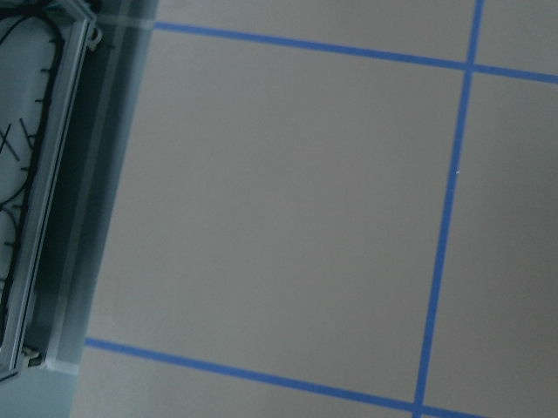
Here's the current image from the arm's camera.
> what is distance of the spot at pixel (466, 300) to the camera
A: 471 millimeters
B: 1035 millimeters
A
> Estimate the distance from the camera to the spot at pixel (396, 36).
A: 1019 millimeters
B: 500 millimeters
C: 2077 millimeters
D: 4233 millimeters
B
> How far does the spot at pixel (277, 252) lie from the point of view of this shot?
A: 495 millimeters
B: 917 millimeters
A
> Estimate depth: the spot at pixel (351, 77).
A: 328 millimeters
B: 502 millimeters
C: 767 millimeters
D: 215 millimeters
B
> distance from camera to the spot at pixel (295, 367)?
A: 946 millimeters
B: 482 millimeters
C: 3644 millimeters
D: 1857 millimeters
B
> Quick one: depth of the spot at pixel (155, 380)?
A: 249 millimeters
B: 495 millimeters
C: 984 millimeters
B
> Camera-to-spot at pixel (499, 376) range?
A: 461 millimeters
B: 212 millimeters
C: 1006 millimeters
A
